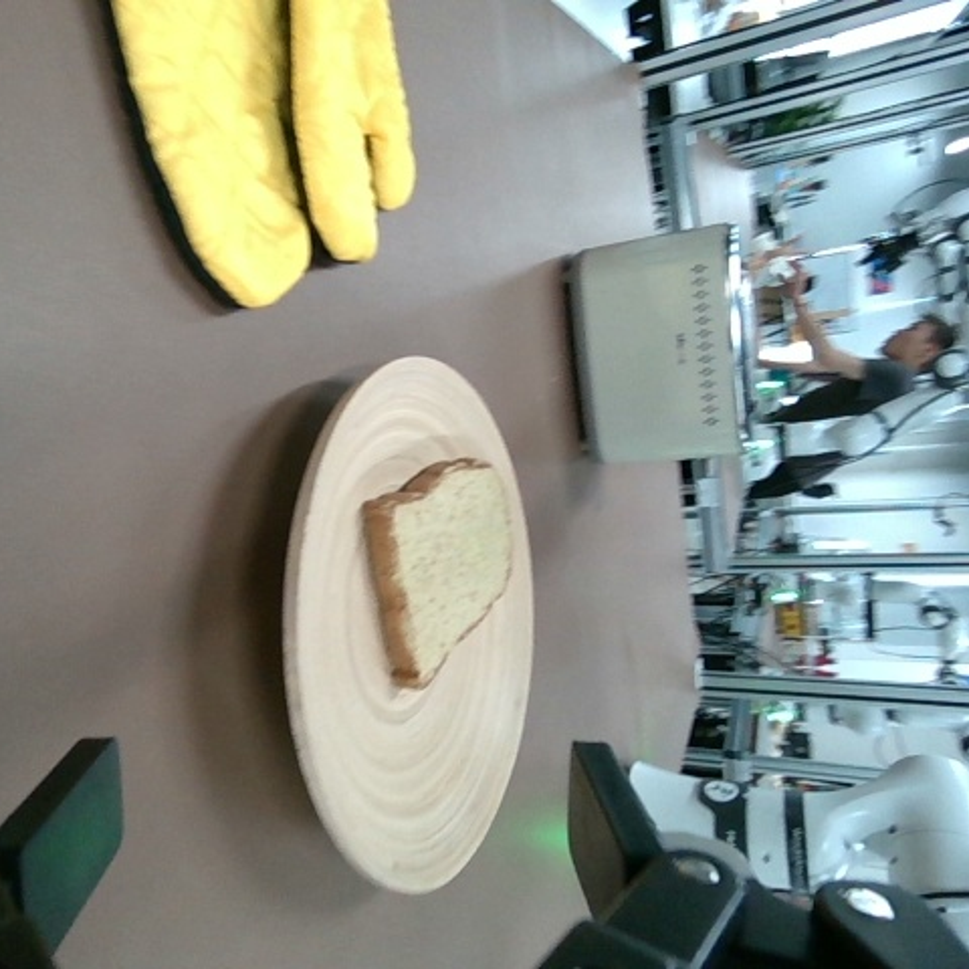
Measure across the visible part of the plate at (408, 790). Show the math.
Real span ≈ 28.6 cm
Edge pixels: (408, 358), (408, 893)
Span in pixels = 893 - 358 = 535 px
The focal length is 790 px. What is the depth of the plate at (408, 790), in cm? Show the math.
Distance from the camera = focal length × real span / span in pixels = 790 × 28.6 / 535 = 42.2 cm
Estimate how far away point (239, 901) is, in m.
0.36
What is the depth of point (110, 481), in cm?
30.7
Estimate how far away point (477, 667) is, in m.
0.54
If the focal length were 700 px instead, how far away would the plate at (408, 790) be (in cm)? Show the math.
Distance from the camera = focal length × real span / span in pixels = 700 × 28.6 / 535 = 37.4 cm
